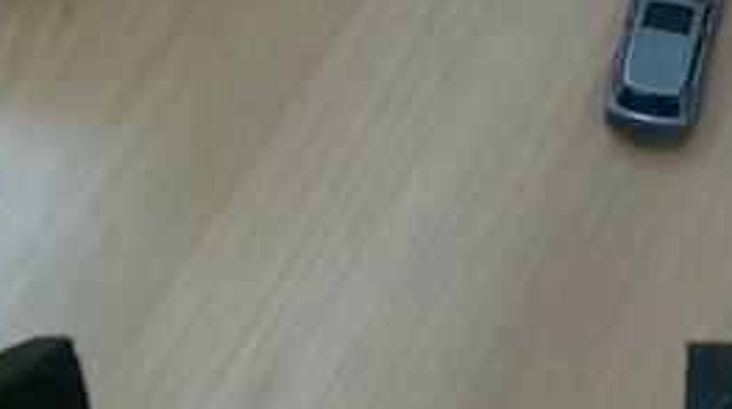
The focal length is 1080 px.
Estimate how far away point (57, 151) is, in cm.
34.7
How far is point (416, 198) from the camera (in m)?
0.319
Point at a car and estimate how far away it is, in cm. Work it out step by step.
Position in the image: (658, 65)
Edges: (625, 27), (711, 49)
Apparent span = √((711 - 625)² + (49 - 27)²) = 89 px
Physical span ≈ 2.5 cm
Distance from the camera = focal length · physical span / apparent span = 1080 · 2.5 / 89 = 30.3 cm
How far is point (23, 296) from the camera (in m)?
0.323
